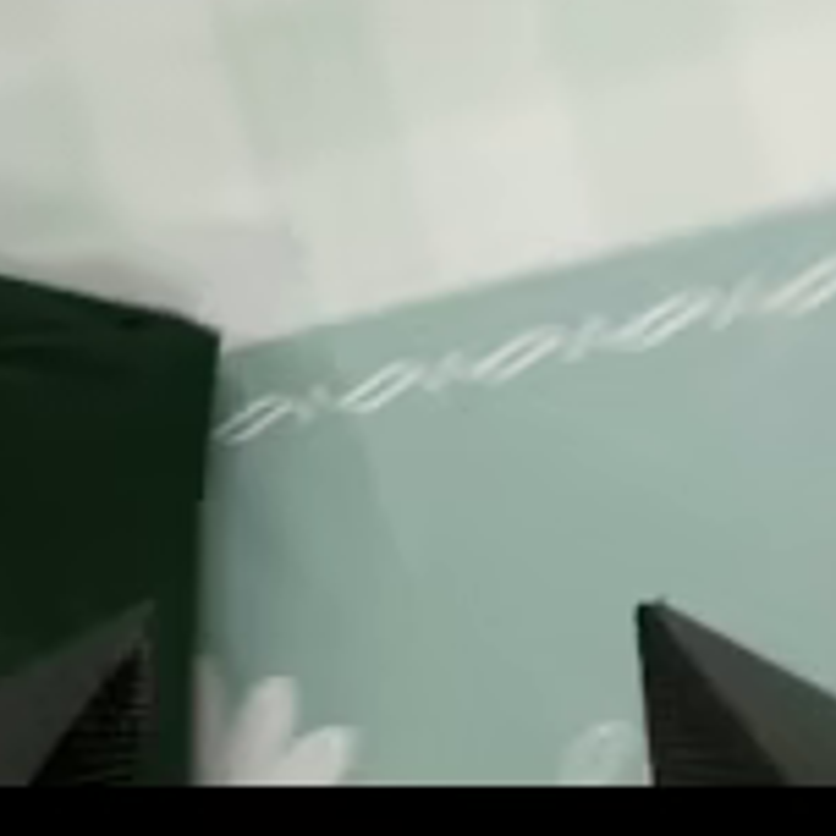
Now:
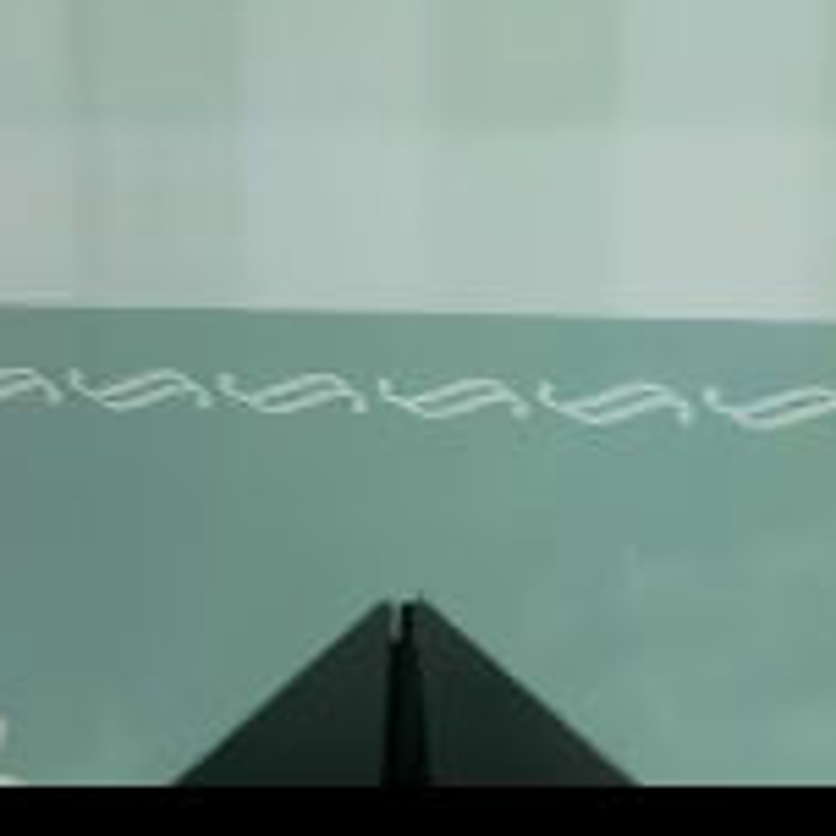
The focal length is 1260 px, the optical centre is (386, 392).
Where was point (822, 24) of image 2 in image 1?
out of view
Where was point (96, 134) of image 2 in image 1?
[318, 149]
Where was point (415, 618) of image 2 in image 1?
on the gripper
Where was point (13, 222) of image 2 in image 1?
[263, 249]
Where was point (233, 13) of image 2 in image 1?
[416, 3]
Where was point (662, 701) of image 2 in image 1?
out of view
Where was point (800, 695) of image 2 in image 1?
out of view
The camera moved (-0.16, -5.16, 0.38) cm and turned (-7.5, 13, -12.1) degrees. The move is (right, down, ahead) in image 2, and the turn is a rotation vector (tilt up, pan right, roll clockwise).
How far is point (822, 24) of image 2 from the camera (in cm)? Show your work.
In image 1: out of view, so can't triangulate
Depth ≈ 27.2 cm
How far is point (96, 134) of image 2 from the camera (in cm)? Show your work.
In image 1: (318, 149)
Lens distortion: small
With the camera's turn undone = (318, 149) rotated by (7.5, -13, 12.1) degrees = (92, -80)
Parallax in y = -80 - 134 = -214 px
Pixels from centre = -80 - 392 = -472 px
Depth = (focal length * move down - pixels from centre * move ahead) / parallax = (1260 * (-5.16) - (-472) * 0.38) / (-214) = (-6501.6 - (-179.36)) / (-214) = -6322.24 / (-214) = 29.5 cm
